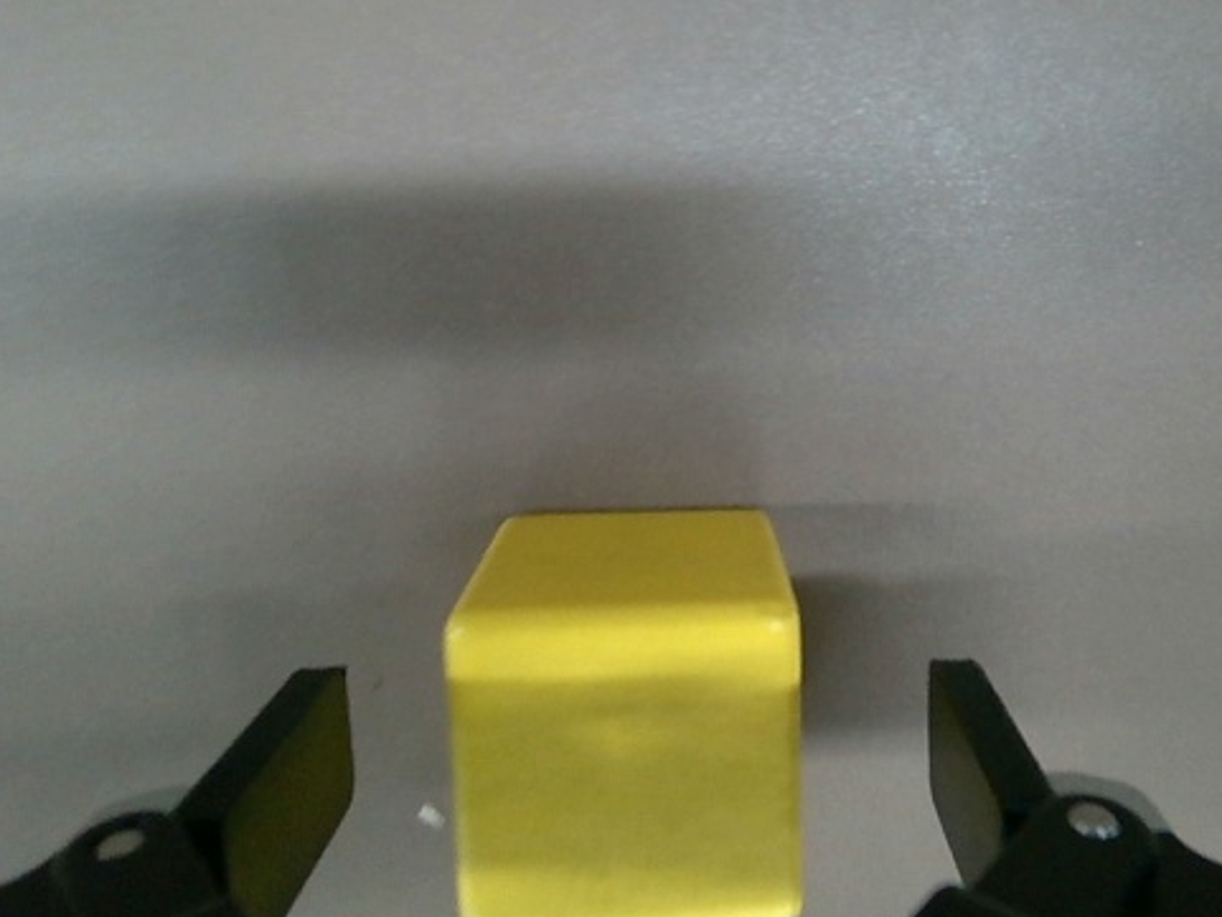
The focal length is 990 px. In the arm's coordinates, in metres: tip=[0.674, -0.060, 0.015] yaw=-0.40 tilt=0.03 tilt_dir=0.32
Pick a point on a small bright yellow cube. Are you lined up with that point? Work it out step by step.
Small bright yellow cube: pixel (626, 737)
Going straight down, the gripper lands at: (640, 681)
Offset right in the picture ≈ -0.001 m
Offset up in the picture ≈ 0.004 m
Picture right, in the arm's axes = (cos(yaw), sin(yaw)) = (cos(-0.40), sin(-0.40)) = (0.921, -0.389)
Picture up, in the arm's axes = (-sin(yaw), cos(yaw)) = (0.389, 0.921)
Move = offset right × picture right + offset up × picture up = -0.001 × (0.921, -0.389) + 0.004 × (0.389, 0.921) = (0.001, 0.004) m
Goal = tip + move = (0.674, -0.060) + (0.001, 0.004) = (0.675, -0.056) m
Distance to move = √(0.001² + 0.004²) = 0.004 m
Lined up (within 0.02 m)? 0.004 < 0.02, so yes
